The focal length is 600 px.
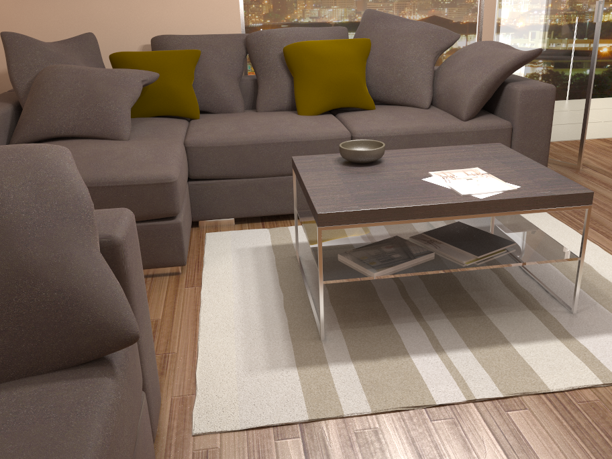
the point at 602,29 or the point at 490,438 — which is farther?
the point at 602,29

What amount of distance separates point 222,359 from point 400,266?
0.80 meters

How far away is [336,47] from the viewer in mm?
4050

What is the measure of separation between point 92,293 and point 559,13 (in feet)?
13.9

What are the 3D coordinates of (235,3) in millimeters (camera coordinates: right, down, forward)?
(-539, -1737, 4561)

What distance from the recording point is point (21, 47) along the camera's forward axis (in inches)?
144

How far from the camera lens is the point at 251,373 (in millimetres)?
2230

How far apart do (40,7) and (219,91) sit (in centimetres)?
152

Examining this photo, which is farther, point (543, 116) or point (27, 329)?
point (543, 116)

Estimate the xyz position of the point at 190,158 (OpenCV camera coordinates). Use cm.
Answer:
(-67, -42, 348)

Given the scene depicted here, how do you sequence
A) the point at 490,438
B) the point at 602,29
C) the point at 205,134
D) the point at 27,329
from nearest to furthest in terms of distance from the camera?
the point at 27,329 < the point at 490,438 < the point at 205,134 < the point at 602,29

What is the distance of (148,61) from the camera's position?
158 inches

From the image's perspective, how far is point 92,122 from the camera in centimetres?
335

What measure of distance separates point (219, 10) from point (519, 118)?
2402 millimetres

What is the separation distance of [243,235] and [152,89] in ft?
4.14

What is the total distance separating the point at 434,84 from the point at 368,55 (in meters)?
0.52

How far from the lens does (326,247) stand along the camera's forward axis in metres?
2.65

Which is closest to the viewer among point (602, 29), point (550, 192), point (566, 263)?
point (550, 192)

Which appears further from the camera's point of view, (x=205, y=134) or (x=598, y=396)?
(x=205, y=134)

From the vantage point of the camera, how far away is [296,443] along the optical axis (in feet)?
6.19

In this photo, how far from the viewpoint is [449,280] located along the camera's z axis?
113 inches

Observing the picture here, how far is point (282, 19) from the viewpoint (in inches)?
184

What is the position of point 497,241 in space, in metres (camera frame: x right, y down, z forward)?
(0.84, 0.05, 2.59)
